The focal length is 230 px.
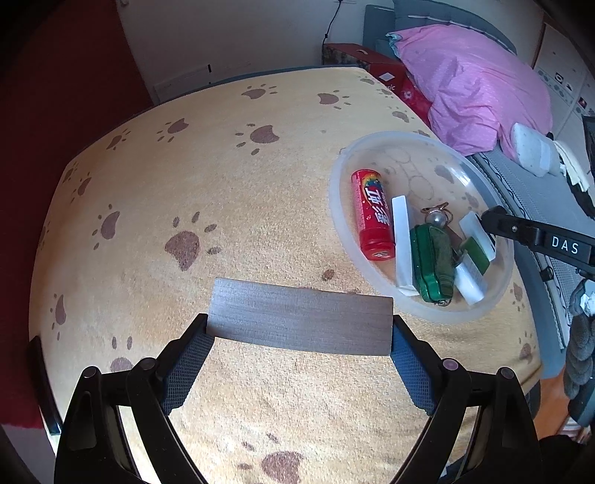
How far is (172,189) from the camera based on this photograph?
0.249 meters

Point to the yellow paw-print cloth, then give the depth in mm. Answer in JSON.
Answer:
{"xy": [186, 179], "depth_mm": 254}

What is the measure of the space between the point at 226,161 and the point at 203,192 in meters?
0.052

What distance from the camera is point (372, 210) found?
19.6cm

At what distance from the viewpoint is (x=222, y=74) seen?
44.94 inches

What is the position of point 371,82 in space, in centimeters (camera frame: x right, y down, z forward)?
(15.2, -35.1, 36.1)

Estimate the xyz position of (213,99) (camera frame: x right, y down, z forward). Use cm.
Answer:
(-15.6, -28.1, 33.3)

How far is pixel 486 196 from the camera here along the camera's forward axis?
21.8 cm

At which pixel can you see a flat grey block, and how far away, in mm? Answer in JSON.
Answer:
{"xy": [299, 320], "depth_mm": 103}

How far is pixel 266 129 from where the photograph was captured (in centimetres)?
28.5

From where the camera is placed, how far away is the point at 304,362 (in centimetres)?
17.5

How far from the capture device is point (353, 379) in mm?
167

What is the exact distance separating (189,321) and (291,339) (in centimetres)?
13.4

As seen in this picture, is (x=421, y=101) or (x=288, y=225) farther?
(x=421, y=101)

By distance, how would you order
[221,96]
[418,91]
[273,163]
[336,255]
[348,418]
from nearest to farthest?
[348,418] → [336,255] → [273,163] → [221,96] → [418,91]

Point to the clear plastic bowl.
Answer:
(337, 194)

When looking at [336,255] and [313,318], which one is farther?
[336,255]

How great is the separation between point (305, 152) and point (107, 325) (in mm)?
315

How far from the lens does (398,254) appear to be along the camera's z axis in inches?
7.08
